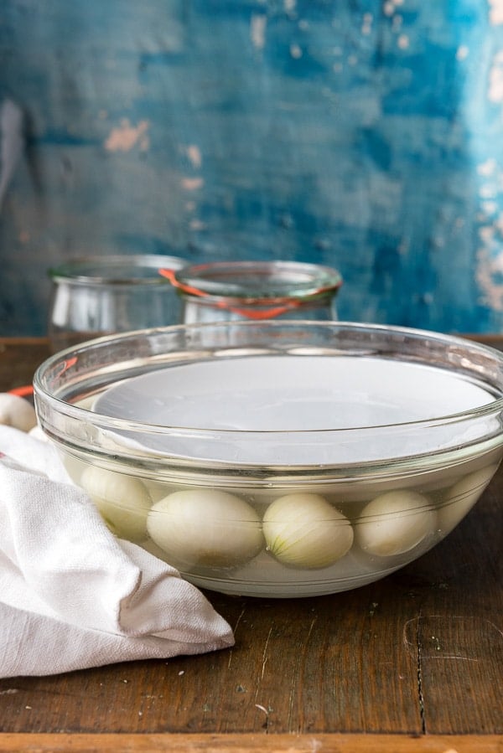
Depth estimate for the pearl onion located at (205, 528), please. In mm, please. Leave out the unit.
564
The pearl onion located at (205, 528): how long (mm)? Leave out the unit.
51
Please estimate the real-world length of the jar lid located at (257, 280), taking its longest visible dimension. In mm, please. Leave out the unit.
114
